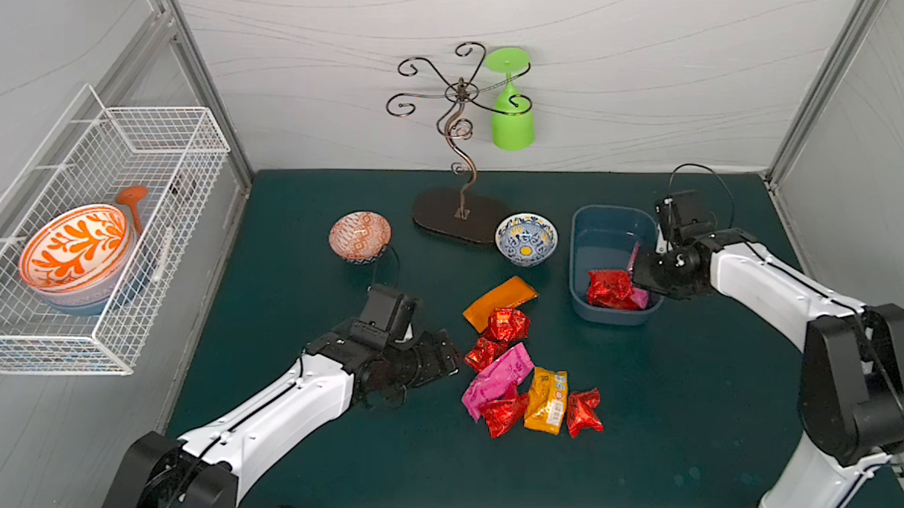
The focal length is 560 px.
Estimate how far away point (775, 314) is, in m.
0.588
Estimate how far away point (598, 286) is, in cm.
100.0
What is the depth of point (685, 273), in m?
0.714
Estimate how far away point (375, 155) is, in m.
1.239
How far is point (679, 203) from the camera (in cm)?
77.0
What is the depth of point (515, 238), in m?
1.117
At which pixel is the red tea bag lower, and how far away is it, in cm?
(505, 413), 86.5 cm
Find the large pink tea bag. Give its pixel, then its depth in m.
(511, 369), 0.907 m
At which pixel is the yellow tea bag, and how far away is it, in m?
(547, 399), 0.879 m
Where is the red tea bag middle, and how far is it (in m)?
(484, 349), 0.942 m
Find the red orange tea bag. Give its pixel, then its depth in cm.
(506, 323), 96.8 cm
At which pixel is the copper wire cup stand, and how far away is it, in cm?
(461, 217), 114.8 cm
